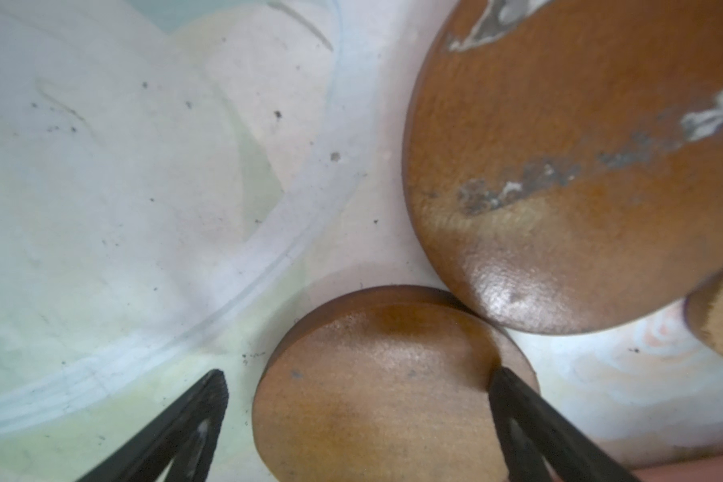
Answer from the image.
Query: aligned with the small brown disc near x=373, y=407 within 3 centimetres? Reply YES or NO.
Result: YES
